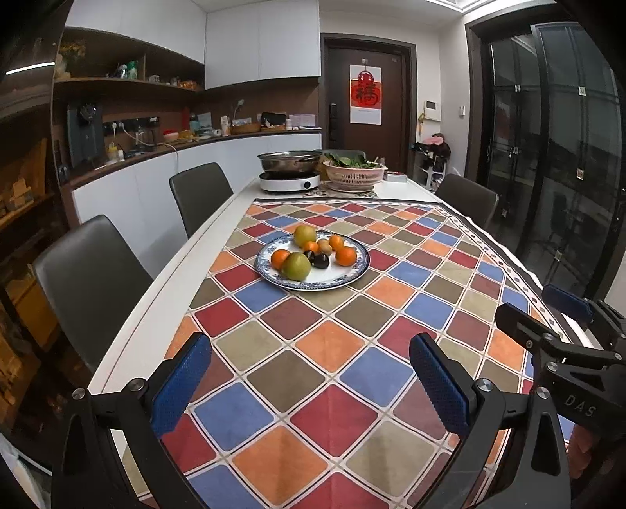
measured depth of the surface at x=330, y=337: 30.5 centimetres.
measured depth of the surface at x=411, y=82: 168.7 centimetres.
measured depth of the surface at x=122, y=360: 24.9 centimetres.
measured depth of the surface at x=165, y=117: 143.3 centimetres.
measured depth of the surface at x=166, y=85: 110.0 centimetres.
